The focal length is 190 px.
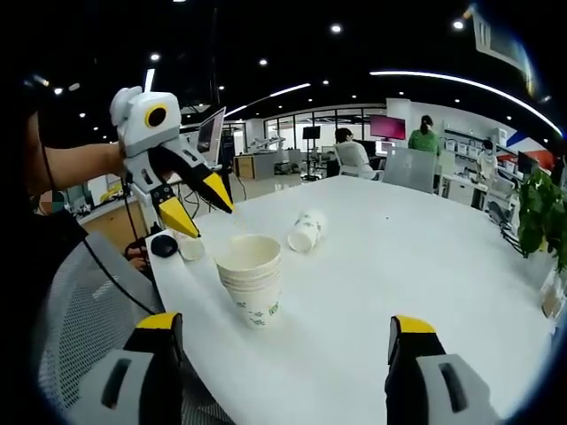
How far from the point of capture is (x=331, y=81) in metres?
3.26

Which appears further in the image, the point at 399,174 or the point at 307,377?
the point at 399,174

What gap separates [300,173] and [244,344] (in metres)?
5.28

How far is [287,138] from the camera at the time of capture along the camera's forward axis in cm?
507.8

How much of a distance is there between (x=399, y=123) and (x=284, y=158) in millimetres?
3366

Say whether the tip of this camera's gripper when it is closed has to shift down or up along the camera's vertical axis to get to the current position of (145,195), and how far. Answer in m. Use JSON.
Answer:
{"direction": "up", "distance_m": 0.087}

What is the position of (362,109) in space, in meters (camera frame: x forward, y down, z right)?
(4.293, -3.436, 2.265)

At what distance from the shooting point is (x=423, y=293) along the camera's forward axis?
236mm

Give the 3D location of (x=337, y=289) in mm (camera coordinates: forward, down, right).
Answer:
(278, 100, 83)

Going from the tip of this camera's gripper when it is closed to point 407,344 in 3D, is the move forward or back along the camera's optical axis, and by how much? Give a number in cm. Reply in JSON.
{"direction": "back", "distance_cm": 6.6}

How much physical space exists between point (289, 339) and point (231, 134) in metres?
5.73

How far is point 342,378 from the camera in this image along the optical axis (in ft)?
0.48

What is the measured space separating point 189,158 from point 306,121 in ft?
18.60

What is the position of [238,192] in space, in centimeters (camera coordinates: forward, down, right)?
(381.5, -73.1, -97.6)

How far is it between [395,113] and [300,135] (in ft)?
9.26

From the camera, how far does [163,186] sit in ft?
0.51

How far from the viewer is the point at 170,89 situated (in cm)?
268.2

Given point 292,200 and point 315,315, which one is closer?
point 315,315

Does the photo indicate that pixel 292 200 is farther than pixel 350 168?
No

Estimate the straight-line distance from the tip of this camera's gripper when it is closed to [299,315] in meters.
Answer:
0.13

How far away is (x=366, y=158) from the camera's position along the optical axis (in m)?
1.98

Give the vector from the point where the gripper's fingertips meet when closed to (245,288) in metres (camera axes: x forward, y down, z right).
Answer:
(0.044, 0.004, -0.049)

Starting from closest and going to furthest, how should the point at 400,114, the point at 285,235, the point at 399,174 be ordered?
1. the point at 285,235
2. the point at 399,174
3. the point at 400,114

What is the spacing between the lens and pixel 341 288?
0.28 metres

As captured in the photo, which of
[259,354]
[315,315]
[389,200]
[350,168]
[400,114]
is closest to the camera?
[259,354]

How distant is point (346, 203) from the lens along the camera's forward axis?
666mm

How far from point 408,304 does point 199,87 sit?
4802mm
